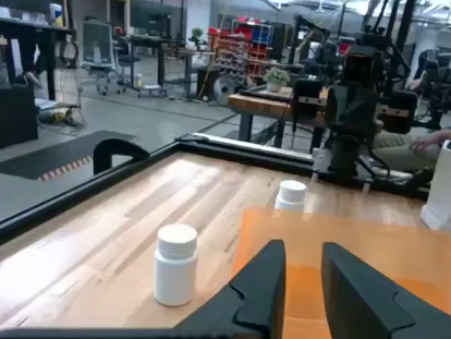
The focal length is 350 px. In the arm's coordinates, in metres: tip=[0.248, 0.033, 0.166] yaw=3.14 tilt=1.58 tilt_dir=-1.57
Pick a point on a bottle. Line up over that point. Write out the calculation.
Bottle: at (177, 243)
Going straight down, the gripper lands: below the image
Error right in the image ≈ -0.084 m
Error up in the image ≈ 0.184 m
Image right, in the arm's axes = (cos(yaw), sin(yaw)) = (cos(3.14), sin(3.14)) = (-1.000, 0.002)
Image up, in the arm's axes = (-sin(yaw), cos(yaw)) = (-0.002, -1.000)
Move = error right * image right + error up * image up = -0.084 * (-1.000, 0.002) + 0.184 * (-0.002, -1.000) = (0.084, -0.184) m
New position = tip + move = (0.248, 0.033) + (0.084, -0.184) = (0.332, -0.151) m
Length of the move = sqrt(0.084^2 + (-0.184)^2) = 0.202 m
Lined up before the move (within 0.02 m)? 0.202 >= 0.02, so no
